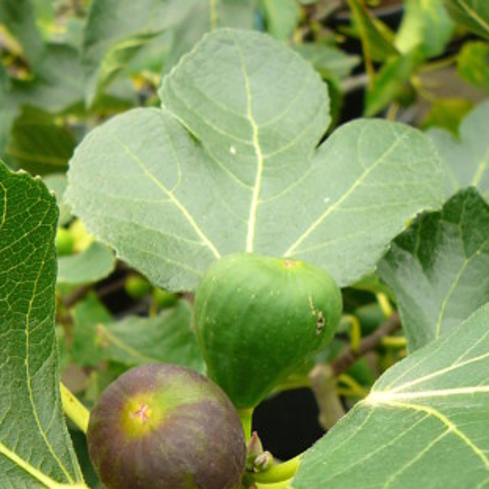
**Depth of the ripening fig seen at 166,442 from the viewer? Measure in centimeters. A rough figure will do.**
It's roughly 32 centimeters from the lens.

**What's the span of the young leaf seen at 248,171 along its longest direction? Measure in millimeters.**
About 122 millimeters, I think.

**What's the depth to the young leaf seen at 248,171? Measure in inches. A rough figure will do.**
Roughly 17 inches from the viewpoint.

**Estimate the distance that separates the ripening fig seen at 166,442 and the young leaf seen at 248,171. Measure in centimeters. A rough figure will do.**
Roughly 14 centimeters.

